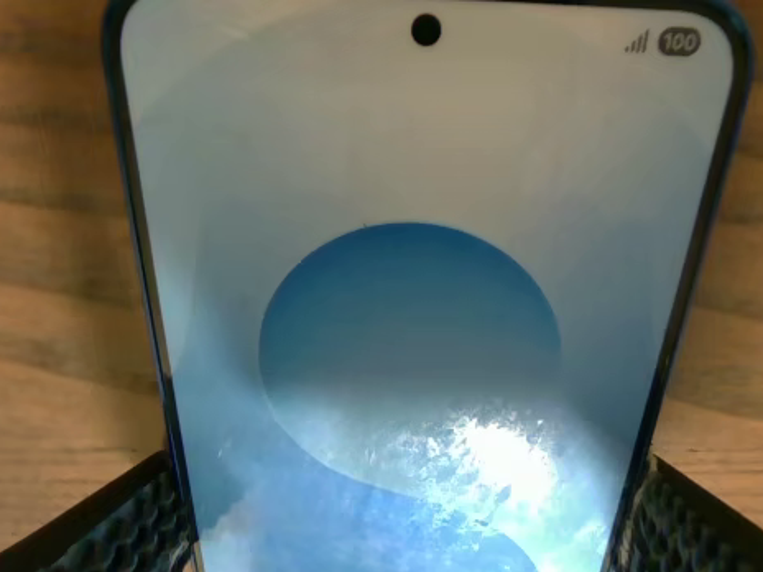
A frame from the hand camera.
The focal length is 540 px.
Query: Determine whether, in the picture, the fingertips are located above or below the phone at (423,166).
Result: below
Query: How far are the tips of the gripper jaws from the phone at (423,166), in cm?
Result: 5.7 centimetres
